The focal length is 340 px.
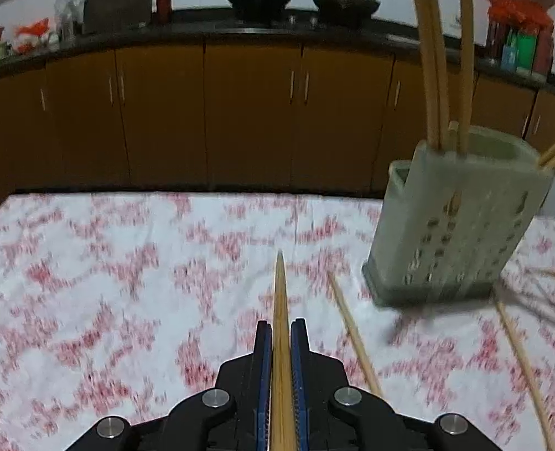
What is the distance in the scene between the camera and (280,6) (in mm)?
1300

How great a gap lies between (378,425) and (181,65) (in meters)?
1.420

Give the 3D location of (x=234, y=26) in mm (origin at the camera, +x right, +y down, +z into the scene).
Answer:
(-182, -842, 1259)

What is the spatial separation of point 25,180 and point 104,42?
885 millimetres

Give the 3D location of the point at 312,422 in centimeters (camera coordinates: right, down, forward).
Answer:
(0.8, 4.4, 6.7)

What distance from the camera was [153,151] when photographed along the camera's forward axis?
4.740 ft

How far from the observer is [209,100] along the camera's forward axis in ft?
4.356

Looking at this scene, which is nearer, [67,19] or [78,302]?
[78,302]

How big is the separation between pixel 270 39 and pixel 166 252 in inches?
45.62

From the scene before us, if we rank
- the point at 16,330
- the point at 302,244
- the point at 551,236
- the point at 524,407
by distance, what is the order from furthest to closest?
the point at 551,236 → the point at 302,244 → the point at 16,330 → the point at 524,407

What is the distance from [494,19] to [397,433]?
226.7 centimetres

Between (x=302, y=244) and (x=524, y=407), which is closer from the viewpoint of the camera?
(x=524, y=407)

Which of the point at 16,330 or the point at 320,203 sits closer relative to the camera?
the point at 16,330

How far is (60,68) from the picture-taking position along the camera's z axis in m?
1.176

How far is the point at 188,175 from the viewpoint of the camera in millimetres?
1526

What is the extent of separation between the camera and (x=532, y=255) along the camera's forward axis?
13.84 inches

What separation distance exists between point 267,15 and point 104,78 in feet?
2.486

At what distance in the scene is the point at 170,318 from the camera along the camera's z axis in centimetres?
25.3

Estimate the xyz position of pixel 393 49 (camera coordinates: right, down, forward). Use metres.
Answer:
(0.470, -0.727, 1.211)

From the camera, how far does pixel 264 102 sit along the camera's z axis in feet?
4.403

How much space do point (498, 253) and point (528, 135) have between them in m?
1.659

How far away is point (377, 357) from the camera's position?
0.235 meters

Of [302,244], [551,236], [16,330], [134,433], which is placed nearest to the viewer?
[134,433]
